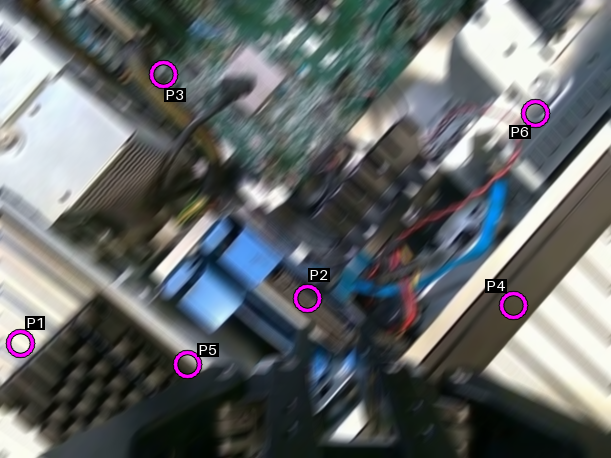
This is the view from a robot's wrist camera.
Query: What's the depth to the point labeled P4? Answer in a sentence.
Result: In this image, the depth of the point labeled P4 is roughly 20.9 cm.
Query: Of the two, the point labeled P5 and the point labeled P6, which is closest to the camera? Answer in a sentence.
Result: In this photo, of the point labeled P5 and the point labeled P6, the one closer to the camera is the point labeled P6.
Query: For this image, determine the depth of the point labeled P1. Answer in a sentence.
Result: Along the camera's viewing axis, the point labeled P1 is 34.9 cm out.
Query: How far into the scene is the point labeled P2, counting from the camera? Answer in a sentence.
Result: The point labeled P2 is at a depth of 21.5 cm.
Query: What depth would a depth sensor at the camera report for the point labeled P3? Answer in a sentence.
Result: From the viewpoint of this photo, the point labeled P3 is 32.2 cm away.
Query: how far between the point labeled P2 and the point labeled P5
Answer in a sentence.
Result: The point labeled P2 and the point labeled P5 are 21.1 cm apart.
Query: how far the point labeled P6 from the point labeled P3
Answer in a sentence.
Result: The point labeled P6 and the point labeled P3 sit about 30.0 cm from each other.
